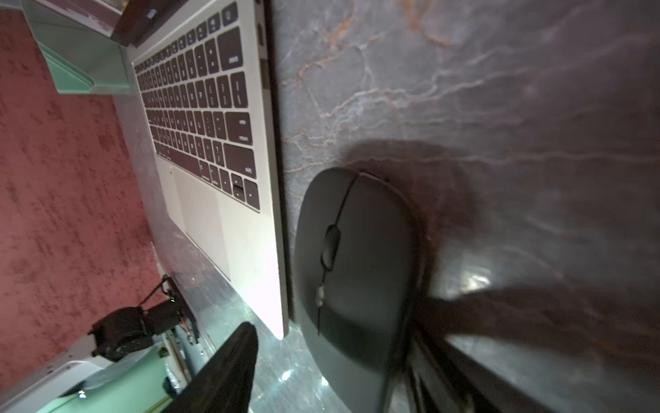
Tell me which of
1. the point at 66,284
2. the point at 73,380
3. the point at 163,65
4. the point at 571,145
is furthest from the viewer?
the point at 66,284

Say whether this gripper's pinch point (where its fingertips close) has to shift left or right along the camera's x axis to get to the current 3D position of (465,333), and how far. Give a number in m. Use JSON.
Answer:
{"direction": "right", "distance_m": 0.048}

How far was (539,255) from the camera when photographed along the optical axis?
0.060 meters

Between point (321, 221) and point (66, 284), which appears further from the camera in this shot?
point (66, 284)

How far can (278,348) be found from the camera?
0.209 meters

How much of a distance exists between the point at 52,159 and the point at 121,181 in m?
0.137

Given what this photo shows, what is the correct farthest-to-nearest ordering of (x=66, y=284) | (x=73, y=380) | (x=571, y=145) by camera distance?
(x=66, y=284) → (x=73, y=380) → (x=571, y=145)

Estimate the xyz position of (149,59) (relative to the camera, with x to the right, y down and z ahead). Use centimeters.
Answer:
(-18.0, -13.5, 23.4)

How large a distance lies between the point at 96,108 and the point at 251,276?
0.738m

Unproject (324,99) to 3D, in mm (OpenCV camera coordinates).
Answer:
(-1, -40, 97)

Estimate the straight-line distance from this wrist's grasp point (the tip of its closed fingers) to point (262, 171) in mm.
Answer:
83

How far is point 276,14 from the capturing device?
104mm

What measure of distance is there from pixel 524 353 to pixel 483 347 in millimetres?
11

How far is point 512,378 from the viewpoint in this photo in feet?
0.239

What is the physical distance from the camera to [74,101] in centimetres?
57.5

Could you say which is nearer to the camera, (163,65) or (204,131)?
(204,131)

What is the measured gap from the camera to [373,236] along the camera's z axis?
76mm

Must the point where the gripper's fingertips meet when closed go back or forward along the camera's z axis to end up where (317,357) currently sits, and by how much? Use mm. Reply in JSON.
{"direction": "forward", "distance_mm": 18}

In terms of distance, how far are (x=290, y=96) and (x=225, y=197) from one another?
0.340 feet

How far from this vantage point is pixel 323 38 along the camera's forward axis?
9.0cm

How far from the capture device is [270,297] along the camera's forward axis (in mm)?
168

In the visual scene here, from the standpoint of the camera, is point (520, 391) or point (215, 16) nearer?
point (520, 391)

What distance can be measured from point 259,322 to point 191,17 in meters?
0.235

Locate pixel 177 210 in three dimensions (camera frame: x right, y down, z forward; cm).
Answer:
(-20.7, 1.2, 32.2)

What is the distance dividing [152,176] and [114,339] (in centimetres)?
30.6

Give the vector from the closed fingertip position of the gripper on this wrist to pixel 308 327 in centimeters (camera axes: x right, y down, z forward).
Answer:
(-0.9, 0.7, 1.9)

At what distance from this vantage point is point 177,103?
206 mm
